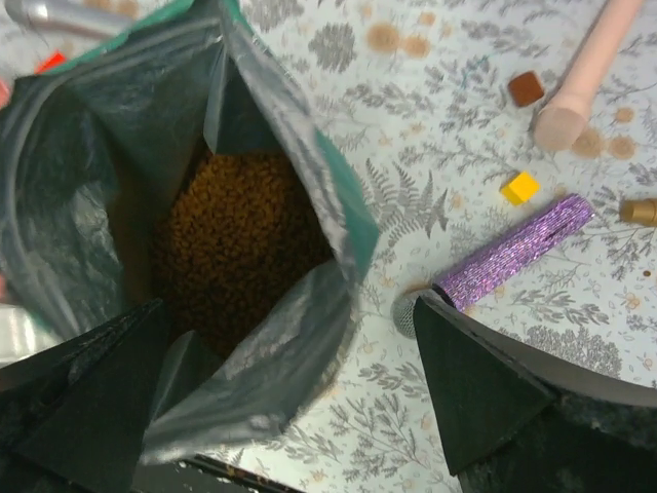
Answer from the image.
Query: For this image, is the spot at pixel (27, 62) less than 200 mm away from the camera?
Result: no
Query: camera to the spot at pixel (382, 414) distance pls
Reply in plain English.
Result: I'd estimate 488 mm.
Query: Which is the more faraway one, the spot at pixel (639, 64) or the spot at pixel (253, 370)? Reply in plain English.
Result: The spot at pixel (639, 64) is more distant.
Query: Range to the spot at pixel (372, 285)? Reply in plain English.
Result: Roughly 505 mm.
Query: Report the depth value at the spot at pixel (256, 357). Reply in plain English.
Result: Approximately 155 mm.
Query: Estimate the camera's range to the spot at pixel (48, 137). Reply in plain English.
Result: 157 mm.
